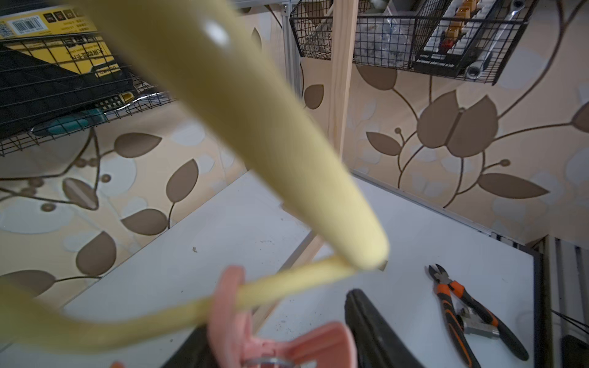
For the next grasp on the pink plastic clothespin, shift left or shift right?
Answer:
Right.
